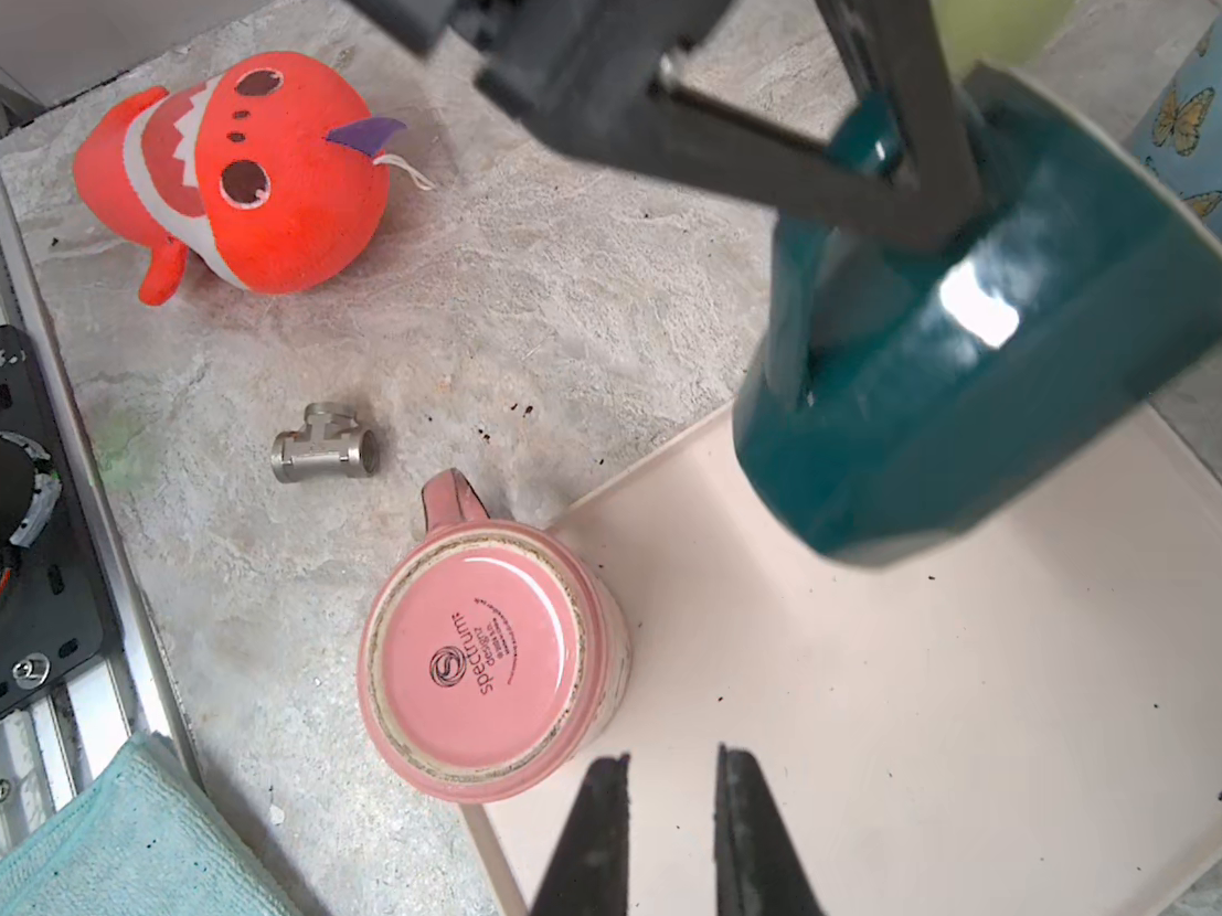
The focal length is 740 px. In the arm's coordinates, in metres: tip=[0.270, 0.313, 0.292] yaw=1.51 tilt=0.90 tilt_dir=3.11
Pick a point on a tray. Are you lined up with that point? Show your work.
Tray: at (1023, 752)
Going straight down, the gripper lands at: (687, 761)
Gap right in the picture ≈ 0.152 m
Gap up in the picture ≈ 0.001 m
Picture right, in the arm's axes = (cos(yaw), sin(yaw)) = (cos(1.51), sin(1.51)) = (0.061, 0.998)
Picture up, in the arm's axes = (-sin(yaw), cos(yaw)) = (-0.998, 0.061)
Move = gap right × picture right + gap up × picture up = 0.152 × (0.061, 0.998) + 0.001 × (-0.998, 0.061) = (0.008, 0.152) m
Target = tip + move = (0.270, 0.313) + (0.008, 0.152) = (0.278, 0.465) m
Length of the move = √(0.008² + 0.152²) = 0.152 m
Lined up (within 0.02 m)? 0.152 ≥ 0.02, so no
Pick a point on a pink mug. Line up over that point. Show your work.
Pink mug: at (485, 669)
Going straight down, the gripper lands at: (687, 761)
Gap right in the picture ≈ -0.067 m
Gap up in the picture ≈ 0.029 m
Picture right, in the arm's axes = (cos(yaw), sin(yaw)) = (cos(1.51), sin(1.51)) = (0.061, 0.998)
Picture up, in the arm's axes = (-sin(yaw), cos(yaw)) = (-0.998, 0.061)
Move = gap right × picture right + gap up × picture up = -0.067 × (0.061, 0.998) + 0.029 × (-0.998, 0.061) = (-0.033, -0.065) m
Target = tip + move = (0.270, 0.313) + (-0.033, -0.065) = (0.237, 0.248) m
Length of the move = √((-0.033)² + (-0.065)²) = 0.073 m
Lined up to begin with (within 0.02 m)? 0.073 ≥ 0.02, so no
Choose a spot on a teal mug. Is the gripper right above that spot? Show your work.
Teal mug: at (968, 396)
Going straight down, the gripper lands at: (687, 761)
Gap right in the picture ≈ 0.065 m
Gap up in the picture ≈ 0.069 m
Picture right, in the arm's axes = (cos(yaw), sin(yaw)) = (cos(1.51), sin(1.51)) = (0.061, 0.998)
Picture up, in the arm's axes = (-sin(yaw), cos(yaw)) = (-0.998, 0.061)
Move = gap right × picture right + gap up × picture up = 0.065 × (0.061, 0.998) + 0.069 × (-0.998, 0.061) = (-0.065, 0.069) m
Target = tip + move = (0.270, 0.313) + (-0.065, 0.069) = (0.205, 0.382) m
Length of the move = √((-0.065)² + 0.069²) = 0.095 m
Lined up (within 0.02 m)? 0.095 ≥ 0.02, so no
